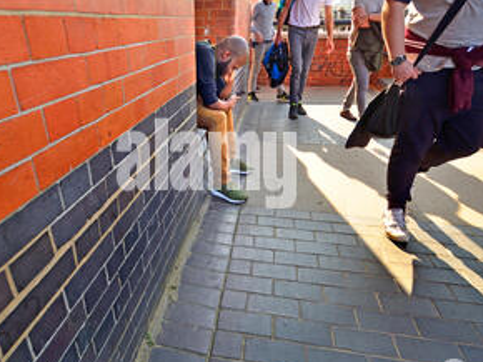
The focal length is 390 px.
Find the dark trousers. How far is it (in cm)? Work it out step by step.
Pixel: (435, 130)
Edges: (387, 197), (482, 70)
Size in the image = sqrt((482 - 387)^2 + (197 - 70)^2) = 159 px
Actual size ≈ 85.6 cm
Distance from the camera = focal length * actual size / size in the image = 390 * 85.6 / 159 = 210.0 cm
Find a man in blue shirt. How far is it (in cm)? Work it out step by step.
Pixel: (220, 109)
Edges: (217, 44), (225, 201)
Size in the image = sqrt((225 - 217)^2 + (201 - 44)^2) = 157 px
Actual size ≈ 108.7 cm
Distance from the camera = focal length * actual size / size in the image = 390 * 108.7 / 157 = 270.0 cm
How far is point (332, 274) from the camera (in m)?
2.095
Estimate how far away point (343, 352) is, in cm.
173.0
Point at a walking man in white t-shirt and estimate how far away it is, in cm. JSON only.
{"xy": [307, 25], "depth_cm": 404.8}
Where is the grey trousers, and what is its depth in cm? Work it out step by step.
Pixel: (300, 59)
Edges: (295, 102), (305, 27)
Size in the image = sqrt((305 - 295)^2 + (102 - 27)^2) = 76 px
Actual size ≈ 81.4 cm
Distance from the camera = focal length * actual size / size in the image = 390 * 81.4 / 76 = 417.7 cm
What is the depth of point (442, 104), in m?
2.035
